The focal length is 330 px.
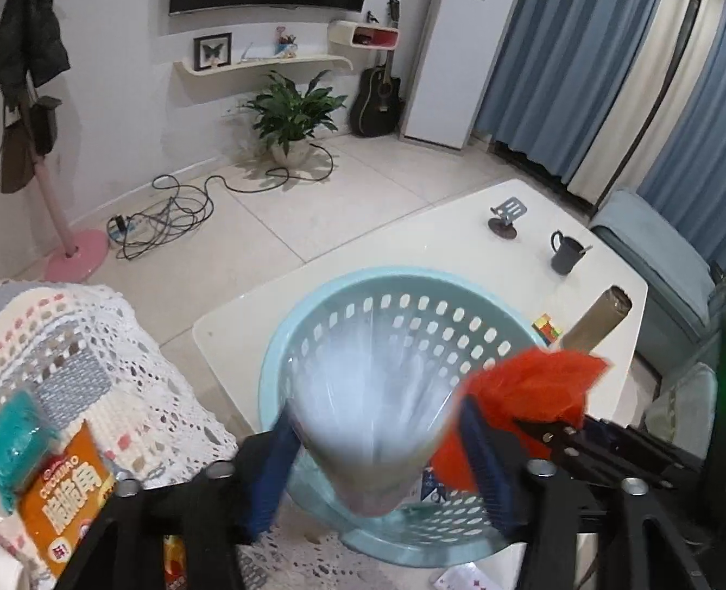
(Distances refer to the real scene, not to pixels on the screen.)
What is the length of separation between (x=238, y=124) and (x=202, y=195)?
0.447 m

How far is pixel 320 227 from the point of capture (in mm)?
1391

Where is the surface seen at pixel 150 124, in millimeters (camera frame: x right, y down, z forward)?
(-986, -803, 1166)

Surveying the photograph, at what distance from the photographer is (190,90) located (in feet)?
3.939

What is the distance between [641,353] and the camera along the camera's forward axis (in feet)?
3.748

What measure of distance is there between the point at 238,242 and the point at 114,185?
77.3 cm

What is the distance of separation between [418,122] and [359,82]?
50.1 centimetres

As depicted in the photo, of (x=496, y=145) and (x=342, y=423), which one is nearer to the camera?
(x=342, y=423)

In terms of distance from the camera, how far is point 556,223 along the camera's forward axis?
1.002 metres

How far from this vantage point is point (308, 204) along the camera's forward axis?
1.490 metres

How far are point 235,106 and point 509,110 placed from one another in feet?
6.006

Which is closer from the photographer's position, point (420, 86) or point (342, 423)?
point (342, 423)

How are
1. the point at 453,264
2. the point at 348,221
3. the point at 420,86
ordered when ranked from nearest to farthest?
1. the point at 453,264
2. the point at 348,221
3. the point at 420,86

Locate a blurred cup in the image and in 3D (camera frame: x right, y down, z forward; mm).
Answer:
(372, 396), at (2, 27, 87)

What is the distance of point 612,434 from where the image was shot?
151 mm

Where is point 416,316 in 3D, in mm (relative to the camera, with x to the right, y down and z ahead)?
(58, 23, 363)

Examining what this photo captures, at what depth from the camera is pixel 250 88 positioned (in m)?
1.417

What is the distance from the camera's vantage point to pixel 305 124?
1448 mm
